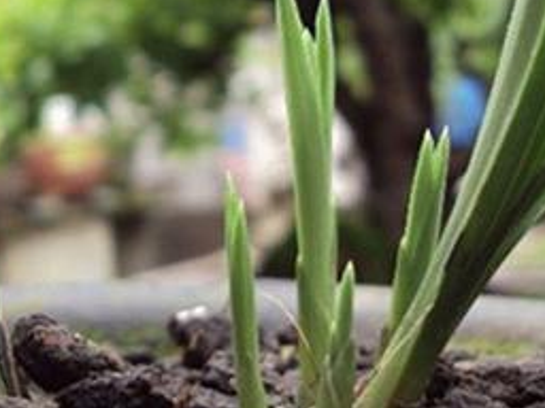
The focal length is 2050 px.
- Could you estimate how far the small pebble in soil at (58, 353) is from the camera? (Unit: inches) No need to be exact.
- Estimated at 13 in.
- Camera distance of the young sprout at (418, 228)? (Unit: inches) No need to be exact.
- Approximately 12 in.
